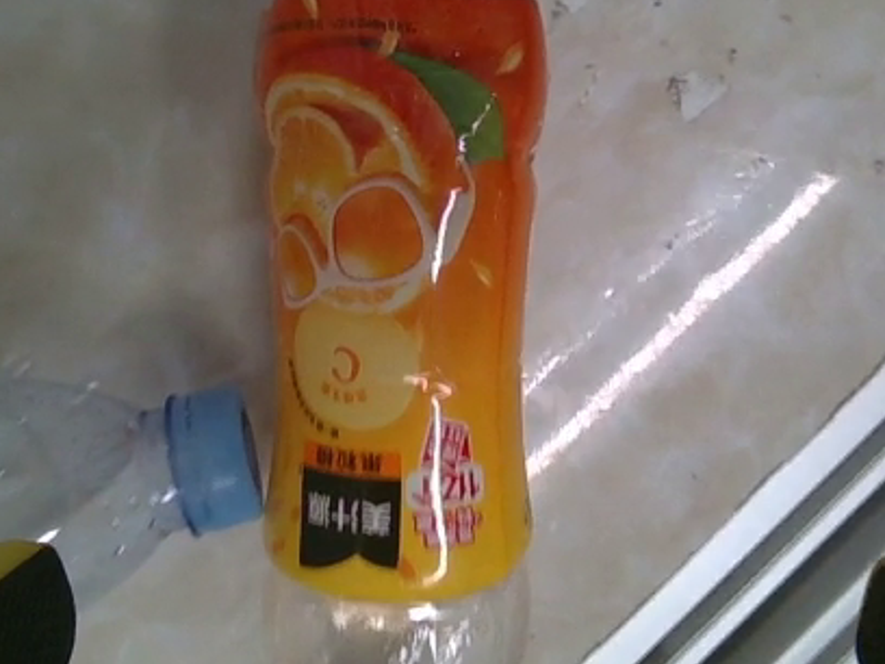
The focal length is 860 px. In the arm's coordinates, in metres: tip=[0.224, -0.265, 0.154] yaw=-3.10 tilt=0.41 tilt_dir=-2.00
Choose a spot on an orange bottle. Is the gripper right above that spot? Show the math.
Orange bottle: at (400, 382)
Going straight down, the gripper lands at: (389, 417)
Error right in the image ≈ 0.002 m
Error up in the image ≈ 0.007 m
Image right, in the arm's axes = (cos(yaw), sin(yaw)) = (cos(-3.10), sin(-3.10)) = (-0.999, -0.042)
Image up, in the arm's axes = (-sin(yaw), cos(yaw)) = (0.042, -0.999)
Move = error right * image right + error up * image up = 0.002 * (-0.999, -0.042) + 0.007 * (0.042, -0.999) = (-0.002, -0.007) m
New position = tip + move = (0.224, -0.265) + (-0.002, -0.007) = (0.222, -0.272) m
Distance to move = sqrt((-0.002)^2 + (-0.007)^2) = 0.007 m
Lined up (within 0.02 m)? 0.007 < 0.02, so yes
